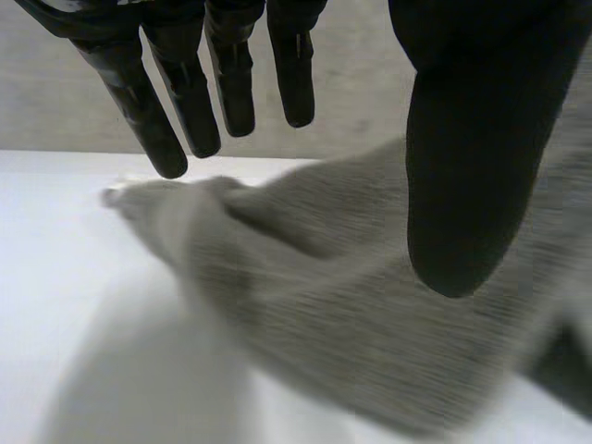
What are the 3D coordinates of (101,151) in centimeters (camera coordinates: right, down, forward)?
(-34.5, -13.0, 63.6)

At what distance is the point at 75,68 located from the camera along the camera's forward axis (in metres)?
0.58

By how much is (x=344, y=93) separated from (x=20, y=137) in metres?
0.57

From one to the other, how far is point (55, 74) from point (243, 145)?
321mm

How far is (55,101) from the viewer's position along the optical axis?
59.4 cm

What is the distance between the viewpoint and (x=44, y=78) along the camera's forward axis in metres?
0.58

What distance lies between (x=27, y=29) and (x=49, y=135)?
0.523 ft

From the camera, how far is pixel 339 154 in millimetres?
736

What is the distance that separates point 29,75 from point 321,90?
0.48 m

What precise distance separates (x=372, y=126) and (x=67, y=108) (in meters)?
0.55

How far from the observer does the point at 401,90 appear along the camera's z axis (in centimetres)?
71.0

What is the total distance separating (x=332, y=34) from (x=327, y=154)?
0.703 ft

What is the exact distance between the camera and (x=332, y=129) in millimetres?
710

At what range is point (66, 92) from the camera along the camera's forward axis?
0.59 m

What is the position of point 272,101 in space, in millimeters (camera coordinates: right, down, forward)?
(-45, -226, 662)

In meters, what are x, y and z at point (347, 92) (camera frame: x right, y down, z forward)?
(0.095, -0.252, 0.686)

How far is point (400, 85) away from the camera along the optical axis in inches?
27.72

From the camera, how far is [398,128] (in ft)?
2.43
